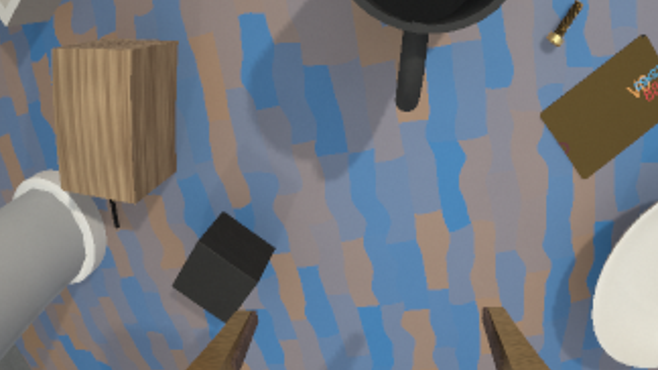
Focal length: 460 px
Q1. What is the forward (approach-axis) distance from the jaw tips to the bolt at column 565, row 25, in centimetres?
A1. Approx. 10.2 centimetres

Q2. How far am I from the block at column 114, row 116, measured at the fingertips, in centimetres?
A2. Approx. 16.7 centimetres

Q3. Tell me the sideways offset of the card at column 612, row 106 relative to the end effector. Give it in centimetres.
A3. 14.4 centimetres to the right

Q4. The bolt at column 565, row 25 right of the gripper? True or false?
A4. True

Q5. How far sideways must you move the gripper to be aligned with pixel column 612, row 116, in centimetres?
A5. 14.5 centimetres to the right

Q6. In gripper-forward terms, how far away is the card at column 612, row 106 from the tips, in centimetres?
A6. Approx. 10.8 centimetres

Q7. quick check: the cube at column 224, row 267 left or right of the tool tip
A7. Left

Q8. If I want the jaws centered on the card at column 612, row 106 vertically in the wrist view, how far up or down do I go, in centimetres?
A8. 6.6 centimetres up

